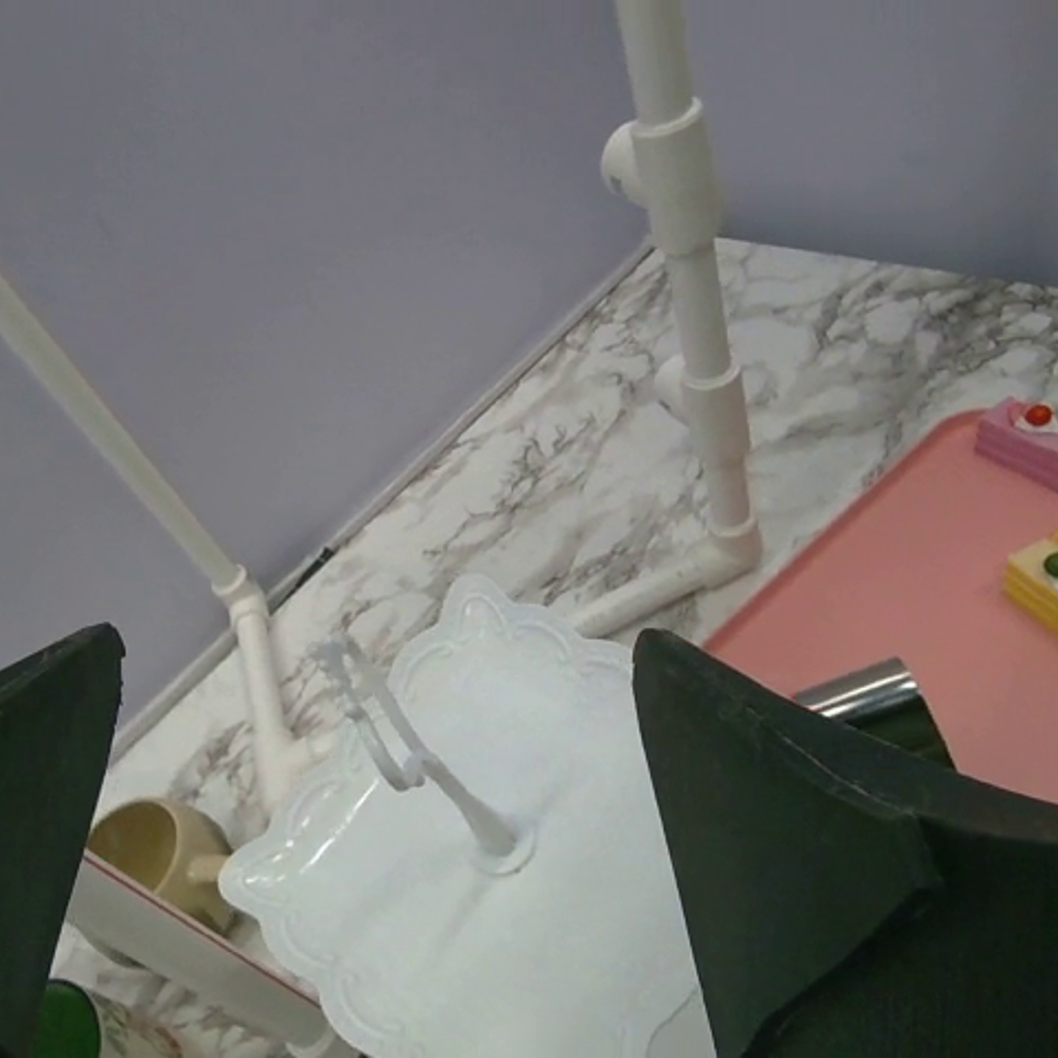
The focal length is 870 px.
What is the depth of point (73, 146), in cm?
56.6
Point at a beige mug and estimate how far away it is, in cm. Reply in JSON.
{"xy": [150, 838], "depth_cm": 57.1}
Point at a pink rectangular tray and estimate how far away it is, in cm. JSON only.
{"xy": [900, 578], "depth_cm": 55.5}
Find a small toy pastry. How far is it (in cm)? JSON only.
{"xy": [1028, 439], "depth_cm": 55.0}
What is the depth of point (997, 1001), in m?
0.061
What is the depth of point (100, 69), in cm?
55.9
